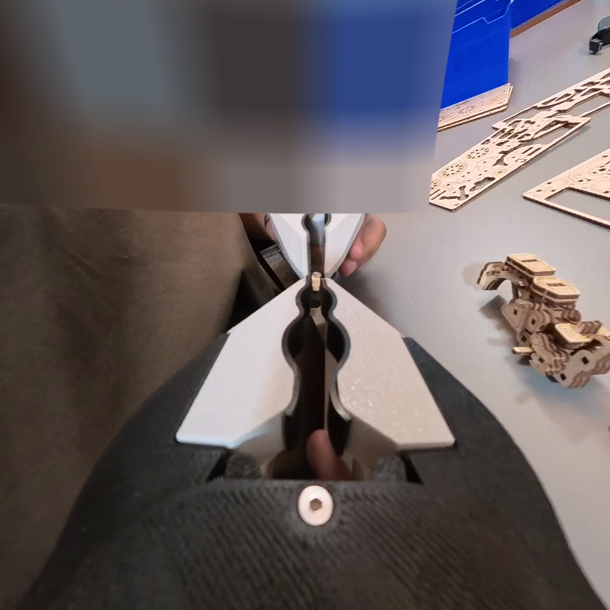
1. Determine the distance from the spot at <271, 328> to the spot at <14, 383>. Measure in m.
0.106 m
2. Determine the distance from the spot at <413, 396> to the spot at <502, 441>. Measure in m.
0.020 m
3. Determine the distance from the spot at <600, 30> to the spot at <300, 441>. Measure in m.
0.664 m
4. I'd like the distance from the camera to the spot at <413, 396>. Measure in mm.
73 mm
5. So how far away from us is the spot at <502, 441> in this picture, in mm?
62 mm
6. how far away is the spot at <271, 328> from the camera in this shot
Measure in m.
0.098 m
